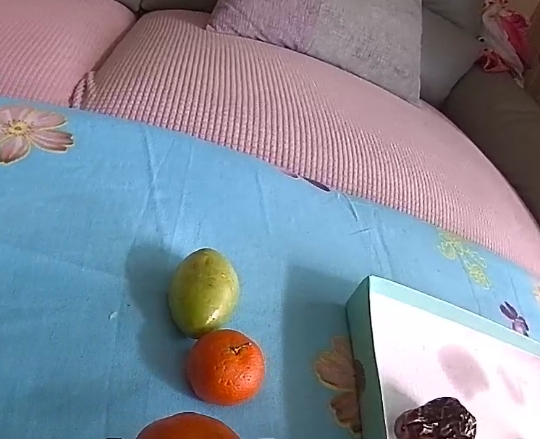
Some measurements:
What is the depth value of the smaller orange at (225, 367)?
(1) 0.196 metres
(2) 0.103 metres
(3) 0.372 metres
1
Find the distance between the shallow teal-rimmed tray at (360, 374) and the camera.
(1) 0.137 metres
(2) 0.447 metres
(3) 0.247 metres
3
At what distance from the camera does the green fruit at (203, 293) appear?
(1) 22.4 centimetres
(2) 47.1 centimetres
1
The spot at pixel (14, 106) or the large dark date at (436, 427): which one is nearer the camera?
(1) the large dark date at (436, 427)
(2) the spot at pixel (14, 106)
1
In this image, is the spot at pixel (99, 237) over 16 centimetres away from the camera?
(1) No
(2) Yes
2
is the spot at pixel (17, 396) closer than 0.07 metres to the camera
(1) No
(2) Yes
1
